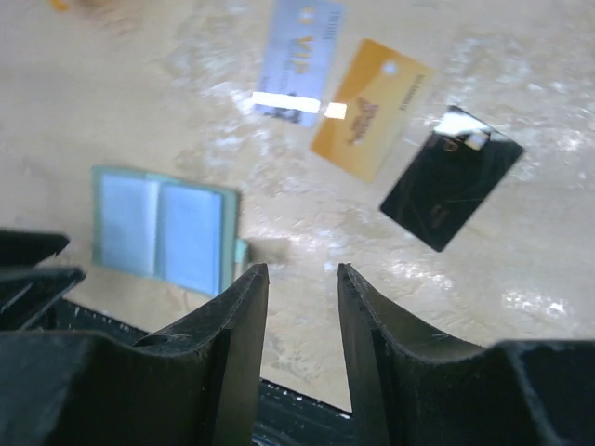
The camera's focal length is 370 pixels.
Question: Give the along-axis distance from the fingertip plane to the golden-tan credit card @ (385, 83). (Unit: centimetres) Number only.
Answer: 15.4

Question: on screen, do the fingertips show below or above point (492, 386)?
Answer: above

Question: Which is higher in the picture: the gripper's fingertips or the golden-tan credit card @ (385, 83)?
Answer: the golden-tan credit card @ (385, 83)

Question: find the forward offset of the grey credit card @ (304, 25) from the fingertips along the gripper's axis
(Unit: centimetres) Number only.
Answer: 20.0

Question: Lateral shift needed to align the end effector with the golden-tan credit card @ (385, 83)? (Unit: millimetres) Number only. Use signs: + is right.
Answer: 56

